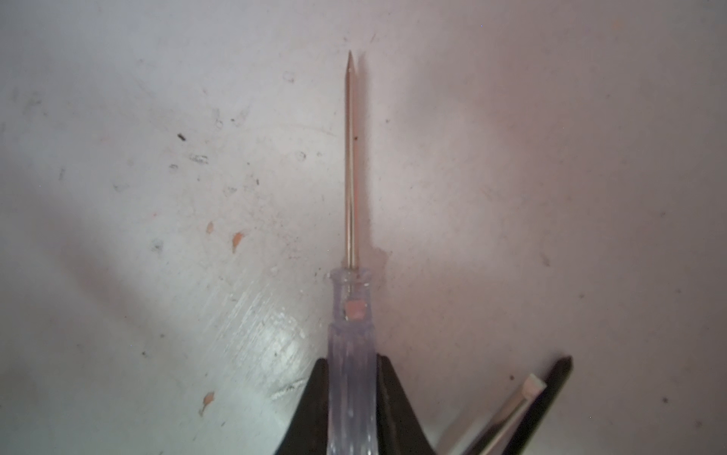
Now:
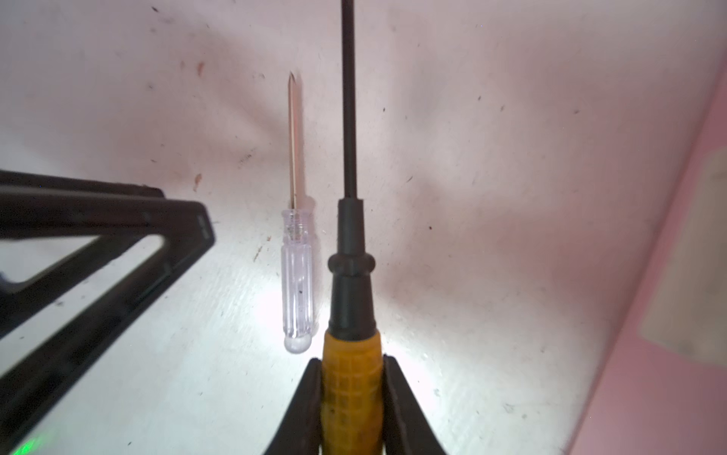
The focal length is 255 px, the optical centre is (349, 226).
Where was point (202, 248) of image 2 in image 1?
moved
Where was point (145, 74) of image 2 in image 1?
[152, 227]
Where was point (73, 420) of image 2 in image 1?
out of view
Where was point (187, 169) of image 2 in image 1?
[194, 385]
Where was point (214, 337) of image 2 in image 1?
out of view
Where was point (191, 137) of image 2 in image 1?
[207, 337]
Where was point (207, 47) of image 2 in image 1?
[253, 214]
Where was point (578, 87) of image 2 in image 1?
out of view
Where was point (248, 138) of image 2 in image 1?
[295, 363]
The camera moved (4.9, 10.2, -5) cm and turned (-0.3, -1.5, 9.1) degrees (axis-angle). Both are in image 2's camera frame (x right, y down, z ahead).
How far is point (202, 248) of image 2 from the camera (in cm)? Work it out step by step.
Same point in image 1: it moved, so can't triangulate
Estimated depth ~ 8.9 cm
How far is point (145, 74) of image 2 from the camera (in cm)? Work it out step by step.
Same point in image 1: (152, 227)
Lens distortion: small, but non-square pixels can throw off triangulation
Estimated depth ~ 15.9 cm
